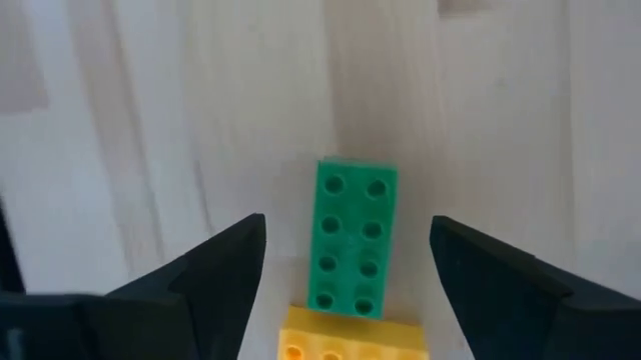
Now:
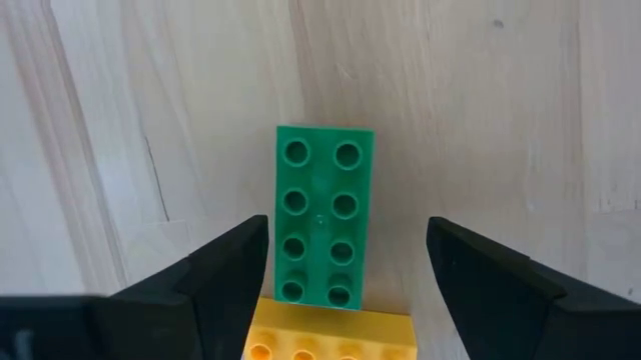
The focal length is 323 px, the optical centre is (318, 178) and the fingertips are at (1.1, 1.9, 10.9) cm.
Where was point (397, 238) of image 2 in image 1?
[414, 259]
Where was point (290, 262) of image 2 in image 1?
[323, 275]
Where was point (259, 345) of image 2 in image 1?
[292, 347]
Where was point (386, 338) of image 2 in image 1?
[401, 344]
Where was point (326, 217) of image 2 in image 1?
[355, 239]
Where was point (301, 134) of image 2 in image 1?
[339, 171]
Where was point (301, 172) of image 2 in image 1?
[337, 201]
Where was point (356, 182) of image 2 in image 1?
[382, 212]
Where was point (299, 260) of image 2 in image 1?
[331, 274]
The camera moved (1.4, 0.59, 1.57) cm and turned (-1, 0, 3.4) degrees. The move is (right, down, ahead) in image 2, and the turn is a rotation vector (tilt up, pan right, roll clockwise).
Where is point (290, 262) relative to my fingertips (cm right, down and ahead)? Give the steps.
In image 1: (323, 275)
Lens distortion: small
With the camera's turn undone = (323, 275) rotated by (1, 0, -3.4) degrees = (329, 268)
Parallax in x = 329 − 290 = 39 px
Pixels from centre = 329 − 318 = 11 px
Depth = (focal length × move right − pixels from centre × move ahead) / parallax = (323 × 1.4 − 11 × 1.57) / 39 = (452.2 − 17.27) / 39 = 434.93 / 39 = 11.2 cm
Right of the camera = (x − centre x) × depth / focal length = (290 − 318) × 11.2 / 323 = -1.0 cm
Down from the camera = (y − centre y) × depth / focal length = (262 − 178) × 11.2 / 323 = 2.9 cm
Offset = (right, down, depth) − fingertips = (-1.0, 2.9, 11.2) − (1.1, 1.9, 10.9) = (-2.1, 1.0, 0.3) cm
Between the fingers? maybe
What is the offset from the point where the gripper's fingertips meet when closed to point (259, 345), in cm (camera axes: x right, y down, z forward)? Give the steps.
In image 1: (292, 347)
Lens distortion: small
With the camera's turn undone = (292, 347) rotated by (1, 0, -3.4) degrees = (302, 341)
Parallax in x = 302 − 259 = 43 px
Pixels from centre = 302 − 318 = -16 px
Depth = (focal length × move right − pixels from centre × move ahead) / parallax = (323 × 1.4 − (-16) × 1.57) / 43 = (452.2 − (-25.12)) / 43 = 477.32 / 43 = 11.1 cm
Right of the camera = (x − centre x) × depth / focal length = (259 − 318) × 11.1 / 323 = -2.0 cm
Down from the camera = (y − centre y) × depth / focal length = (345 − 178) × 11.1 / 323 = 5.7 cm
Offset = (right, down, depth) − fingertips = (-2.0, 5.7, 11.1) − (1.1, 1.9, 10.9) = (-3.1, 3.8, 0.2) cm
Between the fingers? no
